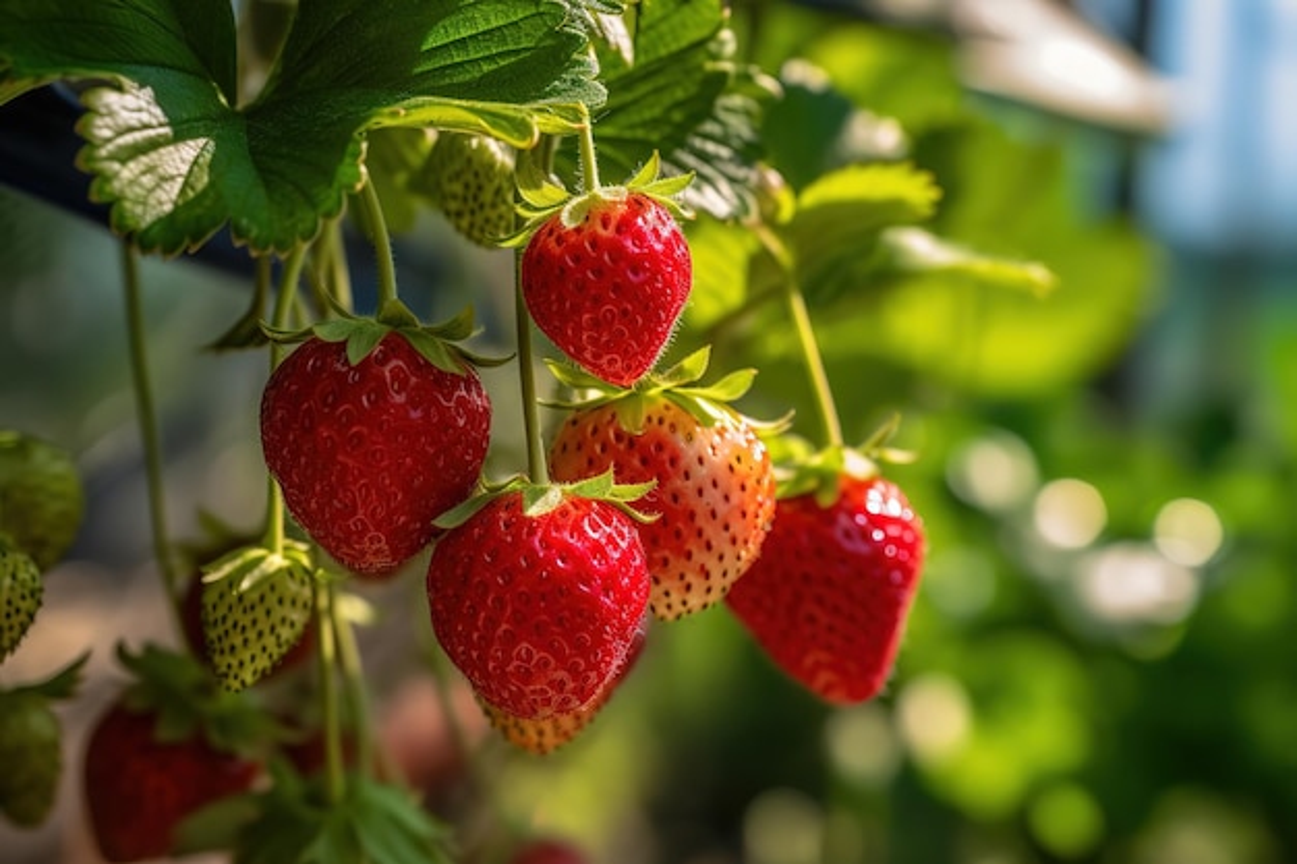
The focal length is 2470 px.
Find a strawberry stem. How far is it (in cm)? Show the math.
Position in the image: (148, 425)
Opposite edges: (123, 243), (181, 632)
Span in the image = √((181 − 123)² + (632 − 243)²) = 393 px
True span ≈ 6.9 cm
Distance from the camera = focal length × true span ÷ span in the image = 2470 × 6.9 ÷ 393 = 43.4 cm
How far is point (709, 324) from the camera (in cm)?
47.9
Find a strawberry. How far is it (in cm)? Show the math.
Position in the image: (684, 477)
Opposite edges: (556, 367), (734, 581)
Span in the image = √((734 − 556)² + (581 − 367)²) = 278 px
True span ≈ 4.3 cm
Distance from the camera = focal length × true span ÷ span in the image = 2470 × 4.3 ÷ 278 = 38.2 cm
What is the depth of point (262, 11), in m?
0.496
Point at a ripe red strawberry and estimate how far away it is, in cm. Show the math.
Position in the image: (373, 446)
Opposite edges: (318, 338), (423, 545)
Span in the image = √((423 − 318)² + (545 − 338)²) = 232 px
True span ≈ 3.3 cm
Distance from the camera = focal length × true span ÷ span in the image = 2470 × 3.3 ÷ 232 = 35.1 cm
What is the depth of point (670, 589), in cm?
38.3
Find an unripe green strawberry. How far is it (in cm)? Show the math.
Position in the image: (255, 610)
Opposite edges: (224, 684), (286, 541)
Span in the image = √((286 − 224)² + (684 − 541)²) = 156 px
True span ≈ 2.4 cm
Distance from the camera = focal length × true span ÷ span in the image = 2470 × 2.4 ÷ 156 = 38.0 cm
